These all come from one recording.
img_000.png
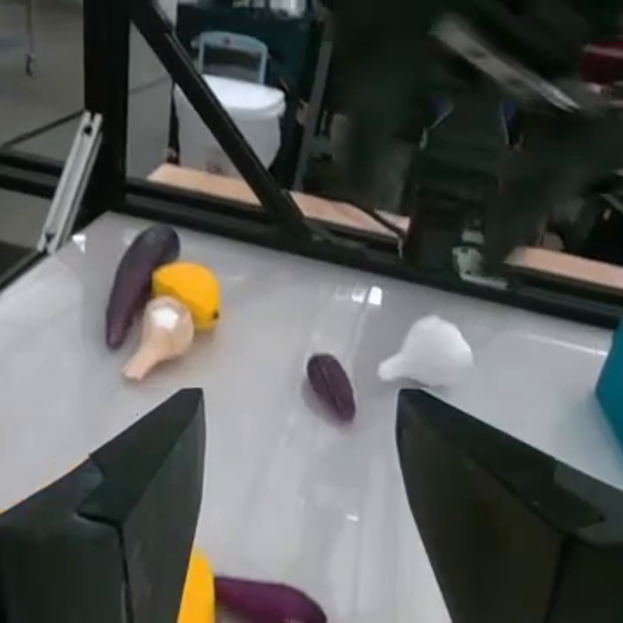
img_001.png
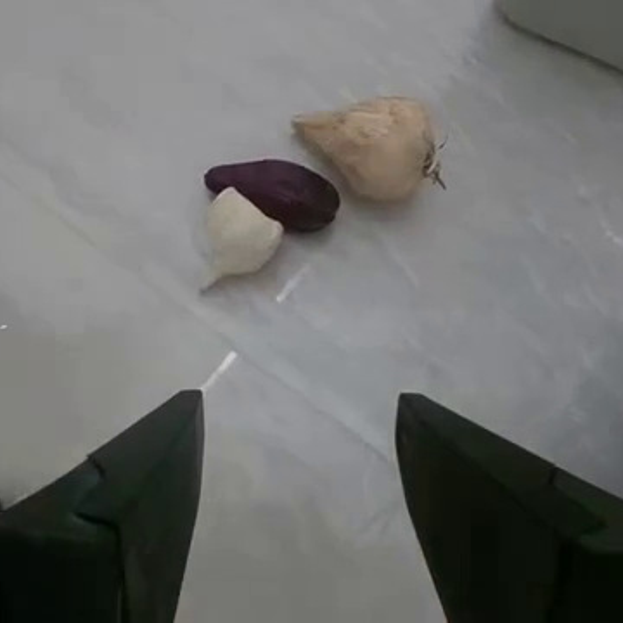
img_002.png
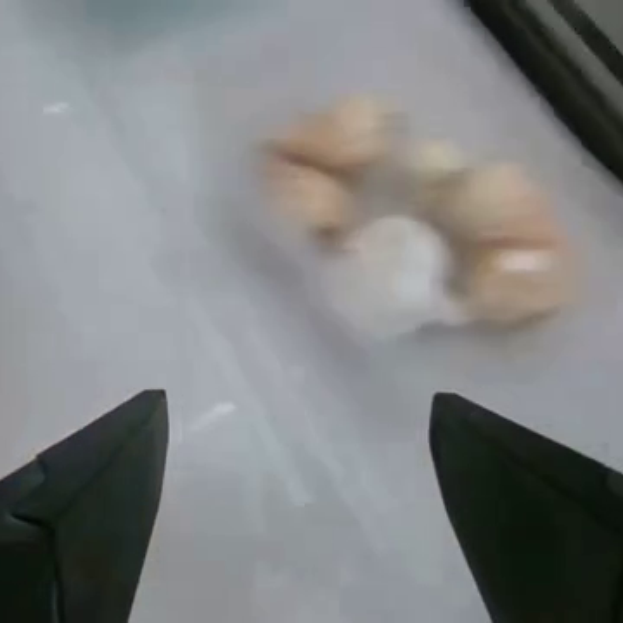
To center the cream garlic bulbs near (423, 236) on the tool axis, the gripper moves 6 centimeters to the right and 0 centimeters up.
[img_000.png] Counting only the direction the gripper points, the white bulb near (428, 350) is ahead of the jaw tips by 30 centimeters.
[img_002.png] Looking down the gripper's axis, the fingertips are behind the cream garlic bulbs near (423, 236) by 14 centimeters.
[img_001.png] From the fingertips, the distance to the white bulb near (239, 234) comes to 13 centimeters.
